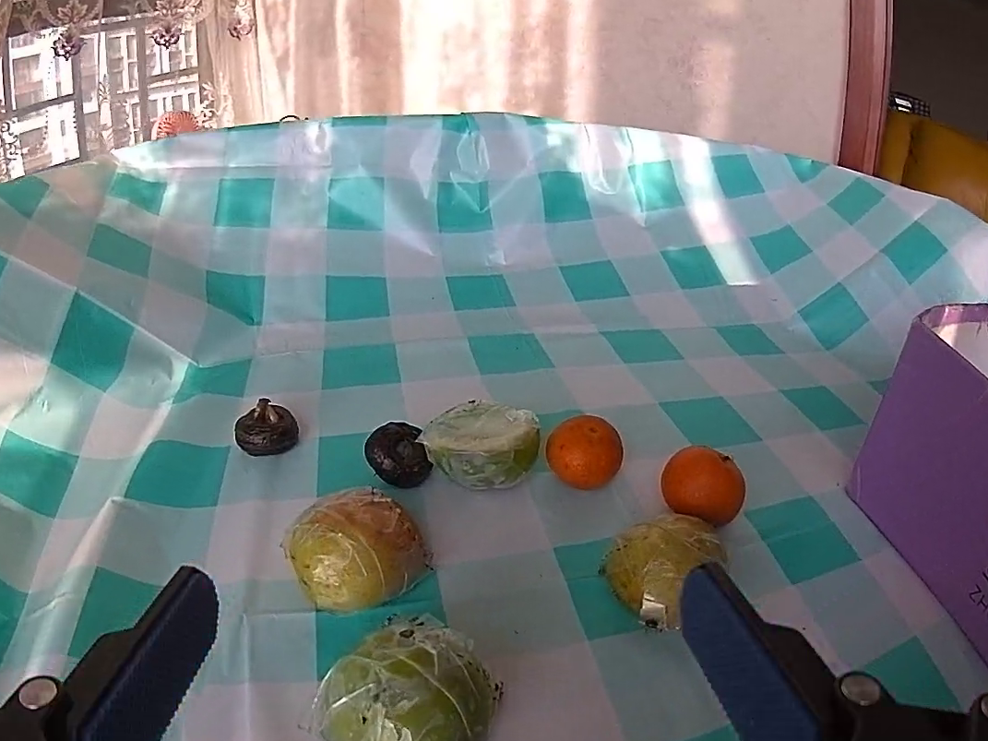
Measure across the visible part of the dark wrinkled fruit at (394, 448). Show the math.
Physical size: about 3.5 cm
Endpoints: (386, 424), (407, 487)
Apparent size = sqrt((407 - 386)^2 + (487 - 424)^2) = 66 px
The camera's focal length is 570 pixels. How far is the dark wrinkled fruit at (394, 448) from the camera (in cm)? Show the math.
Depth = focal length * physical size / apparent size = 570 * 3.5 / 66 = 30.2 cm
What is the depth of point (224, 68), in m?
1.077
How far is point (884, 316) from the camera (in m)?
0.417
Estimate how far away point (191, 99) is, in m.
1.202
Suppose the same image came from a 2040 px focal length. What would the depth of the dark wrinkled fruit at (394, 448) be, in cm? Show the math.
Depth = focal length * physical size / apparent size = 2040 * 3.5 / 66 = 108.2 cm
